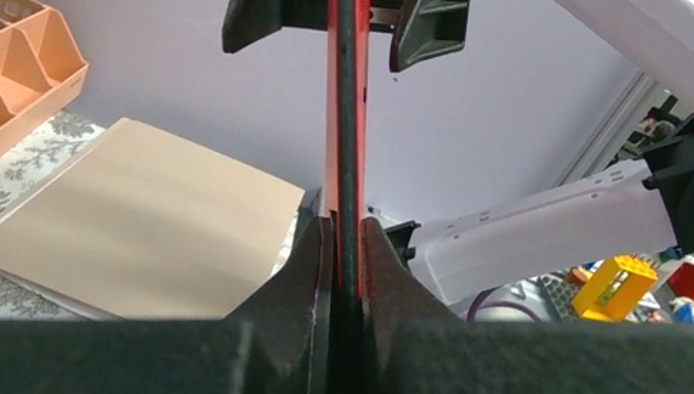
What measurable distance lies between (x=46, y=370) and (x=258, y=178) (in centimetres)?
74.4

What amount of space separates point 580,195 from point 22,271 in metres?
0.447

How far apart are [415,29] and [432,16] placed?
34 mm

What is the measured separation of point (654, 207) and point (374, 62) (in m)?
0.426

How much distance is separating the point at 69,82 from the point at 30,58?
0.059 m

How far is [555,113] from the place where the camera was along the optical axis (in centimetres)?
79.9

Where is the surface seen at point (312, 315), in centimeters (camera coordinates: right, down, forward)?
(-0.5, 1.6, 8.7)

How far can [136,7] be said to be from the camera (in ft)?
2.400

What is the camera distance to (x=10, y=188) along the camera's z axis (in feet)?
1.924

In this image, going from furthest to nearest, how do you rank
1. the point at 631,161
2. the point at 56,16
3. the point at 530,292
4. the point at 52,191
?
the point at 530,292
the point at 56,16
the point at 52,191
the point at 631,161

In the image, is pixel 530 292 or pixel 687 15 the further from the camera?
pixel 530 292

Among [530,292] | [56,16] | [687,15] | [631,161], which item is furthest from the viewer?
[530,292]

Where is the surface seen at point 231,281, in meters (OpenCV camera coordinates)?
(-0.111, 0.080, 0.603)

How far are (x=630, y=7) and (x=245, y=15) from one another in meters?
0.250

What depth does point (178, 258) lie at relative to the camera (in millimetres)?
598

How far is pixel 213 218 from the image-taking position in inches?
26.34

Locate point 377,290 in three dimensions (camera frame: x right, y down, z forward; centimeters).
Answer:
(0.5, 1.4, 9.7)

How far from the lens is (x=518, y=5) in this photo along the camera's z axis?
0.729 metres

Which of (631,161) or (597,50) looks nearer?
(631,161)

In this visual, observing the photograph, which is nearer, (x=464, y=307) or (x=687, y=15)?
(x=687, y=15)

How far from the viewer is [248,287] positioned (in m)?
0.609

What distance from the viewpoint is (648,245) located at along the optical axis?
1.437 ft

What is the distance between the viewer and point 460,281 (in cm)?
49.8
